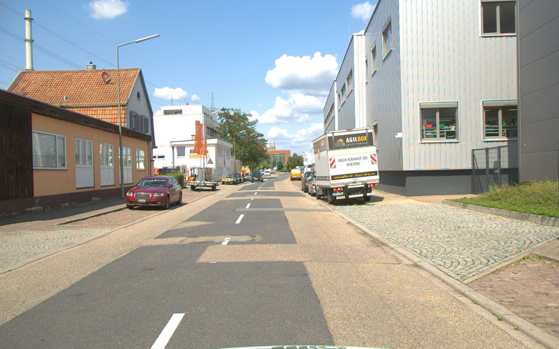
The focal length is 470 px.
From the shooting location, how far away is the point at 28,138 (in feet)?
55.6

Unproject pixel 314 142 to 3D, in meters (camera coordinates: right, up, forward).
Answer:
(1.62, 1.48, 25.17)

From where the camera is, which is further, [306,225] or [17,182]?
[17,182]

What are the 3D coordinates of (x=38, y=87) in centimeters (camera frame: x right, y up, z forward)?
(-2093, 685, 4008)

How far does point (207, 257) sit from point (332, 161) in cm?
1351

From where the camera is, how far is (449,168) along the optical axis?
74.8ft

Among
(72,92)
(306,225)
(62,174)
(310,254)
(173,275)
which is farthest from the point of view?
(72,92)

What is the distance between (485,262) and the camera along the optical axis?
7571 mm

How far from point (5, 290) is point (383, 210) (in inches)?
507

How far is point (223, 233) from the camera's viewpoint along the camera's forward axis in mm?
11737

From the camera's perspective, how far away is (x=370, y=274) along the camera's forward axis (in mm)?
7196

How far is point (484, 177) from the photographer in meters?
21.3

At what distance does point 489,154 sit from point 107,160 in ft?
63.3

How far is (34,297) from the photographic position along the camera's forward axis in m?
6.12

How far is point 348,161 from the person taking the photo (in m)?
21.3

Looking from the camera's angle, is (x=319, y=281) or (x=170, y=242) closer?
(x=319, y=281)

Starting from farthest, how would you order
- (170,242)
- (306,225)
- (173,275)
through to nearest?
(306,225), (170,242), (173,275)

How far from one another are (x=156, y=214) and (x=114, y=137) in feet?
29.6

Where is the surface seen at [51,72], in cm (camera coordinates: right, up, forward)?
(-2034, 827, 4105)

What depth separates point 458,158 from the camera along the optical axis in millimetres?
22824

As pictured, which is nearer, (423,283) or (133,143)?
(423,283)

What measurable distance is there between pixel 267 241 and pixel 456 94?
1609cm

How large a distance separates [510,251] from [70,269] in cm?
757
